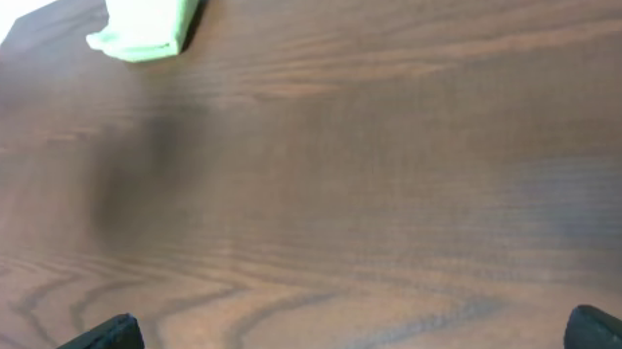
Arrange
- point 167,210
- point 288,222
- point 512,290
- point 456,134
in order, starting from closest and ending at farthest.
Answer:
point 512,290 → point 456,134 → point 288,222 → point 167,210

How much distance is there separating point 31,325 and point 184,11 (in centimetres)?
38.9

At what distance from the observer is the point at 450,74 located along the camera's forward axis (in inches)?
12.99

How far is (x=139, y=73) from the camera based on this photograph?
59.1 centimetres

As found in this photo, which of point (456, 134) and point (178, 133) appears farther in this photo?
point (178, 133)

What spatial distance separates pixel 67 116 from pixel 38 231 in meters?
0.182

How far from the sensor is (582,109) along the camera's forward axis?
10.43 inches

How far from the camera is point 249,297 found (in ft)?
1.116

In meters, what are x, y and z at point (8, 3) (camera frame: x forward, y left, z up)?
(1.015, 0.663, 0.377)

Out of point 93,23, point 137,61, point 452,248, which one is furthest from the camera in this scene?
point 93,23

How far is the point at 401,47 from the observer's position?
14.53 inches

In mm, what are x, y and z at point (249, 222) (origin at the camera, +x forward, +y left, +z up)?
(374, 51, -41)

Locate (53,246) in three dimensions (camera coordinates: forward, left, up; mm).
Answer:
(520, 295, -83)

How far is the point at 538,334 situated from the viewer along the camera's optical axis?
8.90 inches

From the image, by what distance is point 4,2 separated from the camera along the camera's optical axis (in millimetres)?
1014

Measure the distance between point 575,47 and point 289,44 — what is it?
0.265m

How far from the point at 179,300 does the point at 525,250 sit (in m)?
0.279

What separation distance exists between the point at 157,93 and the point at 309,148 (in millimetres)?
260

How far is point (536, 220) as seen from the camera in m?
0.252

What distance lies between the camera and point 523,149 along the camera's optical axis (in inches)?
10.80

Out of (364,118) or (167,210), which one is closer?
(364,118)

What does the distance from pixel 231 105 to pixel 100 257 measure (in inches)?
8.17

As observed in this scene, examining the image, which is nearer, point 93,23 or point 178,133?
point 178,133
